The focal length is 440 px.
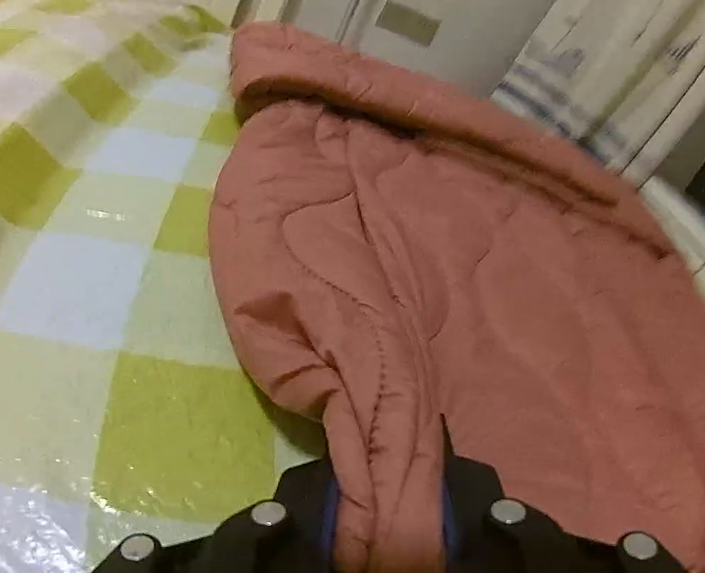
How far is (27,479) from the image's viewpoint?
0.09 metres

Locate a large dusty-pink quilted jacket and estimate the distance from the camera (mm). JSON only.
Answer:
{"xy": [462, 282], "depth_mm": 207}

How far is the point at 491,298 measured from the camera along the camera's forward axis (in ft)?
0.69

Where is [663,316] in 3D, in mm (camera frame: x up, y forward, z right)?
(-19, 289, 252)

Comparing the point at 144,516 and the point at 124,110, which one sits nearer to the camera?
the point at 144,516

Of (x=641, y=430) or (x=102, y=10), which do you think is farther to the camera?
(x=102, y=10)

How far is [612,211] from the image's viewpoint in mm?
392

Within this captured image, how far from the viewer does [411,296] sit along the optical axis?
0.17 meters

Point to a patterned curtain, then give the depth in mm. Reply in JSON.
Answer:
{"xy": [660, 1], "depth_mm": 687}

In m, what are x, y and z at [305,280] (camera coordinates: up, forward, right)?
(0.002, 0.149, -0.016)

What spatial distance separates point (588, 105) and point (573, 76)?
0.11m

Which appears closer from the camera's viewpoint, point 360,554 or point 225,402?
point 360,554

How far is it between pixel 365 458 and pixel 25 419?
10.7 cm

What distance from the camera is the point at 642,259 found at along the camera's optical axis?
372 millimetres

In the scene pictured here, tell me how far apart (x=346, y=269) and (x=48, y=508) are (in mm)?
129

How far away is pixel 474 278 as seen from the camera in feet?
0.71

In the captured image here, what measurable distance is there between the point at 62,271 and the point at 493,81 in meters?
1.43

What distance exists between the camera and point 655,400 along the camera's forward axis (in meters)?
0.19

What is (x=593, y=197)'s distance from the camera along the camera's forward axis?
0.38 meters
